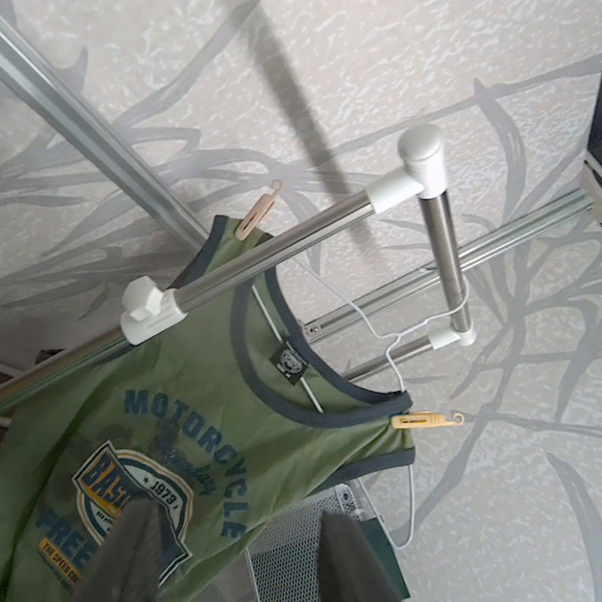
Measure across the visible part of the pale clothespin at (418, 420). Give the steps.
True size ≈ 8.1 cm
Opposite edges: (390, 420), (464, 420)
Size in pixels = 464 - 390 = 74 px
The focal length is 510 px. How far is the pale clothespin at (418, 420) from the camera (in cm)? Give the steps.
Distance from the camera = focal length * true size / size in pixels = 510 * 8.1 / 74 = 55.8 cm
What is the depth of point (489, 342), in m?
0.885
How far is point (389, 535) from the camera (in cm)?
79.9
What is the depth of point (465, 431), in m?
0.846
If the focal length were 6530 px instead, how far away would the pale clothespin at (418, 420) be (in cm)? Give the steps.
Distance from the camera = focal length * true size / size in pixels = 6530 * 8.1 / 74 = 714.8 cm
